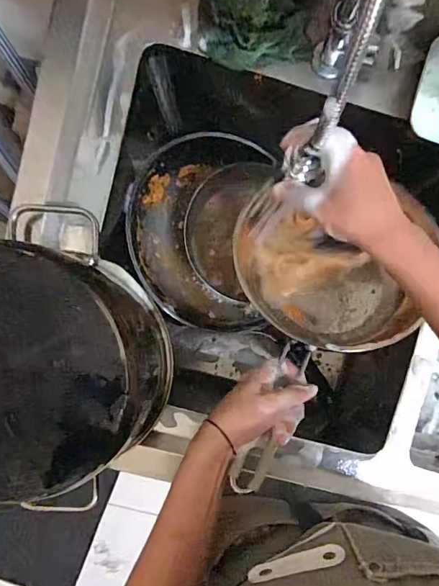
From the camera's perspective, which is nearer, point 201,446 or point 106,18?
point 201,446

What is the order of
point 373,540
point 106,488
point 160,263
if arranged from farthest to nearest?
point 106,488 → point 160,263 → point 373,540

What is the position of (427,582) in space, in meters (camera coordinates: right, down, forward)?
(0.121, 0.169, 0.212)

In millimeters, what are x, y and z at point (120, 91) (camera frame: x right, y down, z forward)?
(-105, -215, 547)

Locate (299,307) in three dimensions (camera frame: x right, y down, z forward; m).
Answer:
(0.109, 0.026, 0.559)

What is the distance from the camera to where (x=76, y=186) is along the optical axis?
1.764 ft

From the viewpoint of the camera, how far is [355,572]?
225 millimetres

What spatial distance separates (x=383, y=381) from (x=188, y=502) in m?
0.52

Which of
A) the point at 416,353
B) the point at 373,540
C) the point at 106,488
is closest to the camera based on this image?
the point at 373,540

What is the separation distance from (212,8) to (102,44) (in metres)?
0.13

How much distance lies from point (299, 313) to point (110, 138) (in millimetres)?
300

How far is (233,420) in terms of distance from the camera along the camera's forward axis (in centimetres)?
39.5

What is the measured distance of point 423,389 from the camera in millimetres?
495

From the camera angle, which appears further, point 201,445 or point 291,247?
point 291,247

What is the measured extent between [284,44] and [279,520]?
1.693ft

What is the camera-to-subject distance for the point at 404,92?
0.52 meters

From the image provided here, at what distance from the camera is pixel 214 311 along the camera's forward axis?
696 mm

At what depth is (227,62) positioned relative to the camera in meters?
0.54

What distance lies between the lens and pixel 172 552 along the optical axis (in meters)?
0.34

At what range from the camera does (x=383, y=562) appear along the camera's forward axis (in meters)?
0.23

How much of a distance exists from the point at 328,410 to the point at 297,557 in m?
0.42

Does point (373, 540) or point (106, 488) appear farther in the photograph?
point (106, 488)

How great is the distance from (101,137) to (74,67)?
0.242 ft
